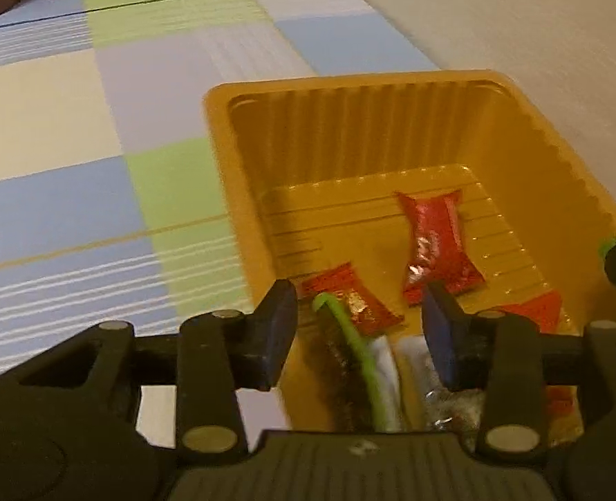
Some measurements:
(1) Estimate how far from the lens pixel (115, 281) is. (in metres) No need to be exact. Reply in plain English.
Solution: It's roughly 0.28m from the lens.
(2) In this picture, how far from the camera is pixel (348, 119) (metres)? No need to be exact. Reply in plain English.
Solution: About 0.32m.
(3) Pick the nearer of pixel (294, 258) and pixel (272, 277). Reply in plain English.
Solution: Pixel (272, 277) is nearer.
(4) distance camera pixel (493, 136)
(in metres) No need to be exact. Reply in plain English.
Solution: Somewhere near 0.34m.
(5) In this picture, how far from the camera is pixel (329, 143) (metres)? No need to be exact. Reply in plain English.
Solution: About 0.33m from the camera.
